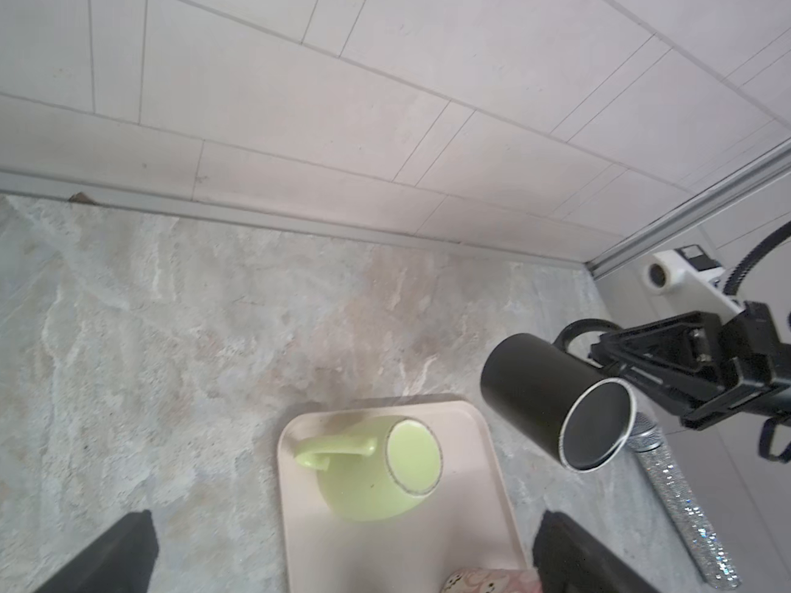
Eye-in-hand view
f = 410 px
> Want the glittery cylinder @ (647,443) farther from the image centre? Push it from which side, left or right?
Left.
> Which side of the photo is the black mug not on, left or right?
Left.
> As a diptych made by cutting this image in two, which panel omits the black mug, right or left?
Left.
